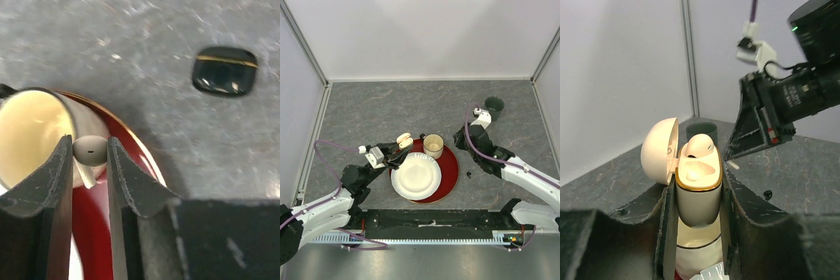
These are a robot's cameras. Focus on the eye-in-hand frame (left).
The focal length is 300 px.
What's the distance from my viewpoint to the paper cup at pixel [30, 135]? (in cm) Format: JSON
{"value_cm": 30.0}
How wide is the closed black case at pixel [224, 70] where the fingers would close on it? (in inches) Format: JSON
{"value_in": 2.0}
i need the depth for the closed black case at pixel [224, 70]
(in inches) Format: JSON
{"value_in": 10.3}
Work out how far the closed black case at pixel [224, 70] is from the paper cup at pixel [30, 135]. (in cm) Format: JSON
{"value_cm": 18.9}
